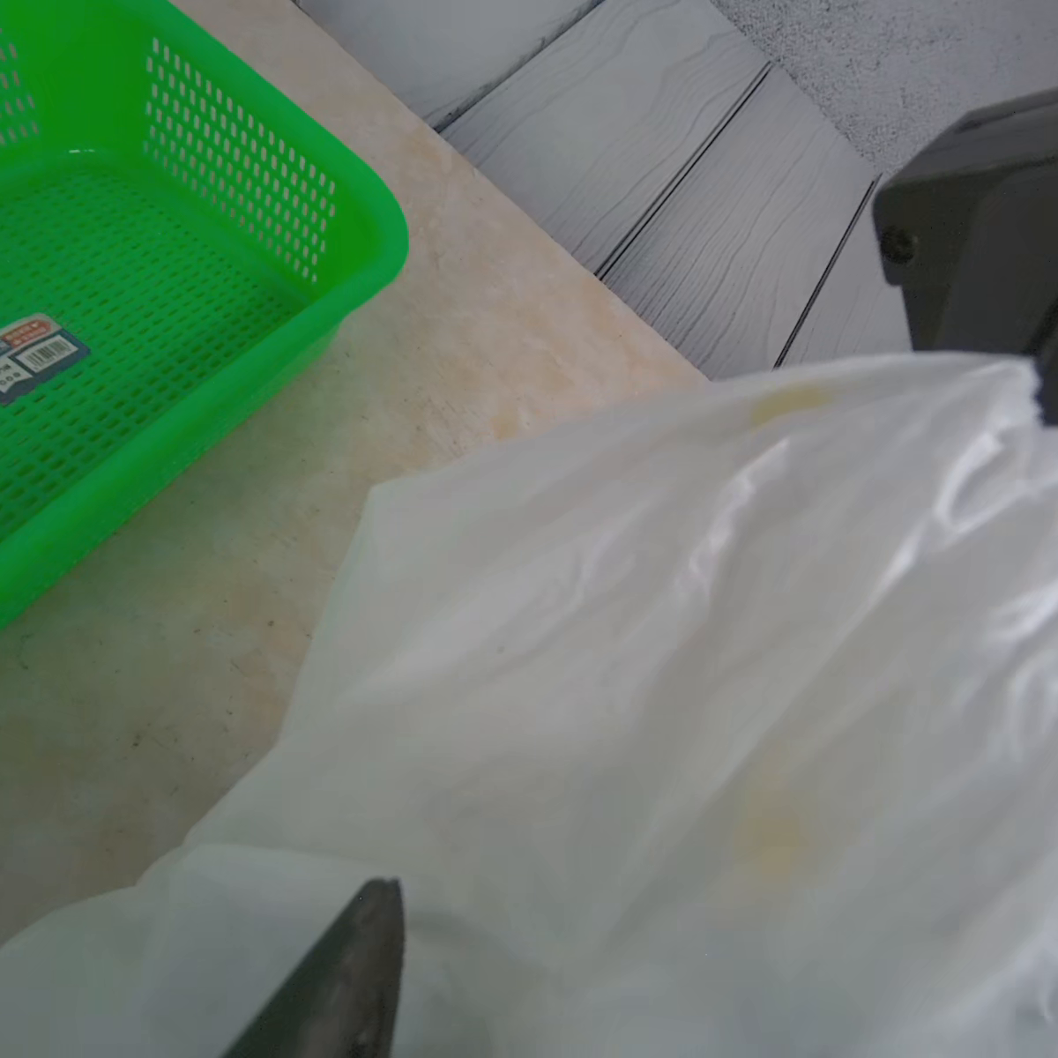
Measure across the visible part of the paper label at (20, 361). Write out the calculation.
Physical size ≈ 3.8 cm
Edges: (1, 329), (35, 387)
Apparent size = √((35 - 1)² + (387 - 329)²) = 67 px
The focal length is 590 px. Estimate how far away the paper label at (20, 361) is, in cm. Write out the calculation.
Distance from the camera = focal length · physical size / apparent size = 590 · 3.8 / 67 = 33.5 cm
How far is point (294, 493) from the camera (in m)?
0.36
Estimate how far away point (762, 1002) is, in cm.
6.6
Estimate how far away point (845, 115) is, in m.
0.54
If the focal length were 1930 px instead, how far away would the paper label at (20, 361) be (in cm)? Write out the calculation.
Distance from the camera = focal length · physical size / apparent size = 1930 · 3.8 / 67 = 109.5 cm
